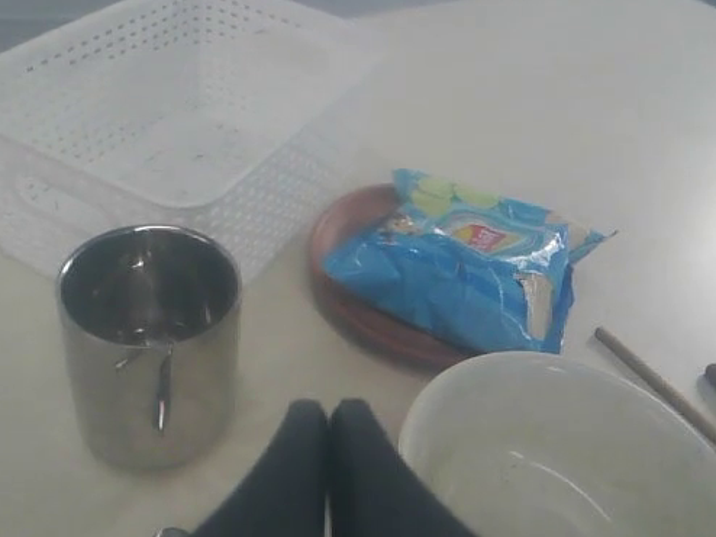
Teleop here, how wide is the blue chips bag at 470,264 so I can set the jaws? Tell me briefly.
Just about 98 mm.
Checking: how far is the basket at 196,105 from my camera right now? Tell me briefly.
About 511 mm from the camera.
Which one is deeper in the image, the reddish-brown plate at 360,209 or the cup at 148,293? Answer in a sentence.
I'd go with the reddish-brown plate.
